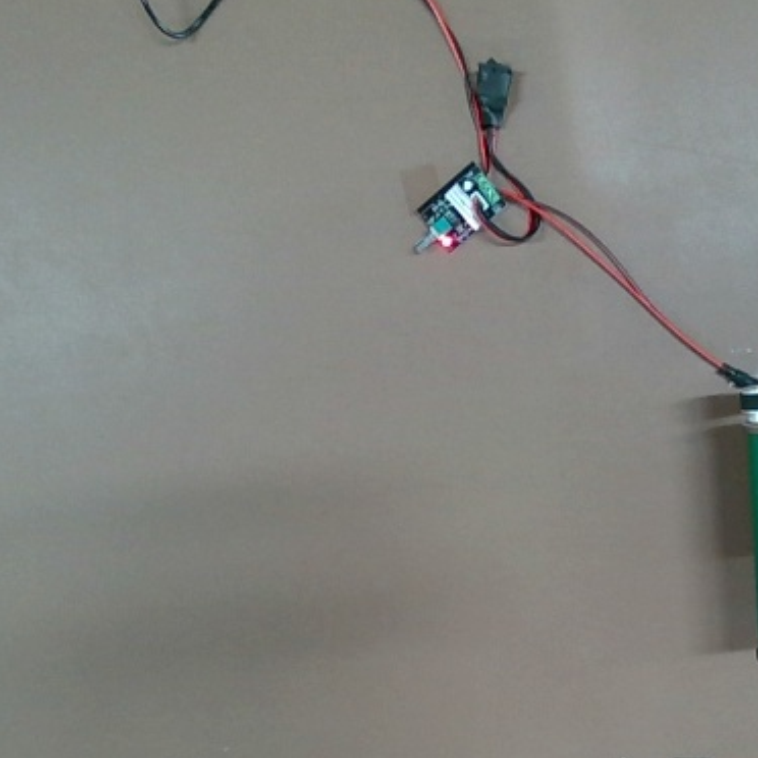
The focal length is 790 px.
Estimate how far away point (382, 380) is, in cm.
54.5
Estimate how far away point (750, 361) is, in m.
0.537
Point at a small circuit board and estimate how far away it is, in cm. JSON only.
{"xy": [457, 210], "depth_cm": 51.0}
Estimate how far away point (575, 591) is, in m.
0.573
